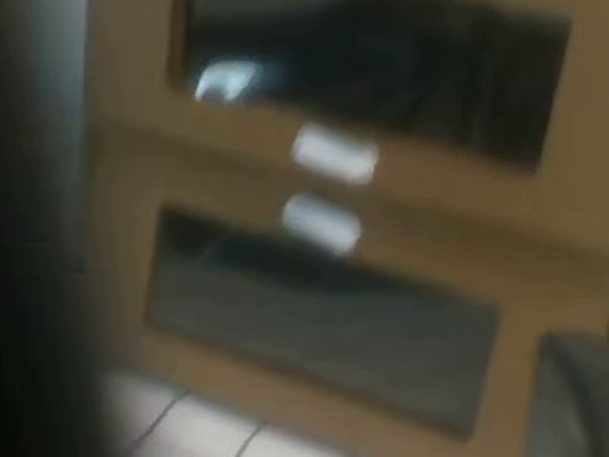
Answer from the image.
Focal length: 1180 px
Question: i need the depth for the spot at pixel (108, 262)
Answer: 63 cm

Question: How far does the spot at pixel (481, 313) lie from the point of view of this shot?
Answer: 55 cm

Question: What's the spatial distance between the spot at pixel (178, 266) and the spot at pixel (323, 71)?
Answer: 14 cm

Question: What is the depth value of the spot at pixel (178, 266)?
Answer: 62 cm

